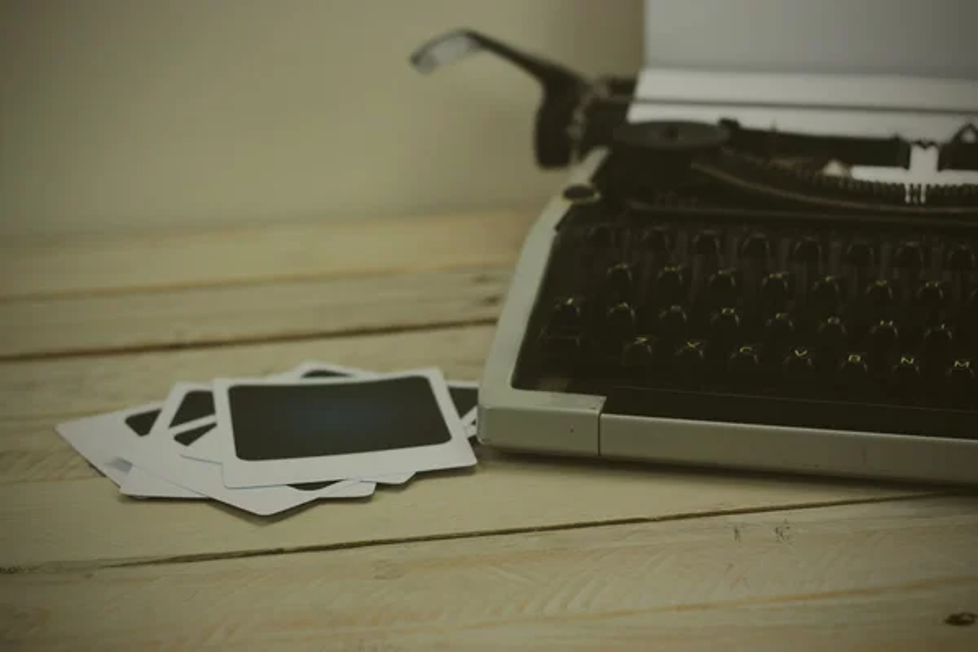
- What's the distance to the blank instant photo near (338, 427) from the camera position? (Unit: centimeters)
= 64.8
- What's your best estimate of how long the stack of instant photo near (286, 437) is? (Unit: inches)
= 5.5
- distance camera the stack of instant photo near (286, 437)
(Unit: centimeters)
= 64.2
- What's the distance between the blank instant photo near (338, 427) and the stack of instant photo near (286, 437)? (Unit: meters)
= 0.019
